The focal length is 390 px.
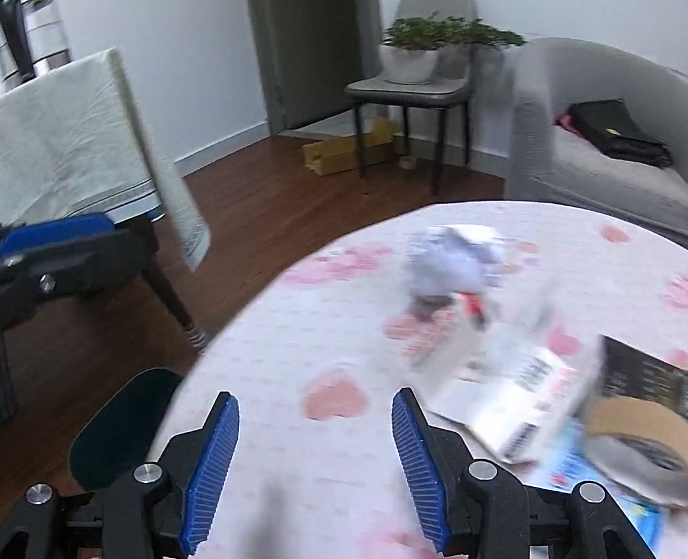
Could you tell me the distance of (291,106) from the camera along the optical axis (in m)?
2.315

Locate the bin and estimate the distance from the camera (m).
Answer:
(115,436), 0.474 m

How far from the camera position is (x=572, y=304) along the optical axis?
22.1 cm

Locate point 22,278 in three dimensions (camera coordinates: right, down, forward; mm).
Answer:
(-91, -2, 82)

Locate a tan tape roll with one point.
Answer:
(655, 449)

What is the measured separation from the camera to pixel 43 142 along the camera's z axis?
1.373 ft

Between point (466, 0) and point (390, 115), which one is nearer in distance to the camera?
point (466, 0)

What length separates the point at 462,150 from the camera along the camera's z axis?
5.367ft

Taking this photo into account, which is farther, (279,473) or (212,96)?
(212,96)

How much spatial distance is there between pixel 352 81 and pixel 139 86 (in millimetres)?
1615

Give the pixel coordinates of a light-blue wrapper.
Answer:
[629,502]

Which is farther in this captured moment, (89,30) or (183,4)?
(183,4)

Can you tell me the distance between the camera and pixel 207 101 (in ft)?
6.229

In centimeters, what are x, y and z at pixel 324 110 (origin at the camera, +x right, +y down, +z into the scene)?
(-12.0, -119.4, 253.3)

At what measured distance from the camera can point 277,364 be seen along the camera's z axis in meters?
0.203

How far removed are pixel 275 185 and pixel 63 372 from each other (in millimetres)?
1173

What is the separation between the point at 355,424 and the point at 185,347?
0.869 metres

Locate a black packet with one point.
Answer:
(651, 377)

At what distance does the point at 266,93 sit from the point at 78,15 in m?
1.281

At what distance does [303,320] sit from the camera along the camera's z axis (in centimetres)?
22.8

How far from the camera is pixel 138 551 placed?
0.149ft
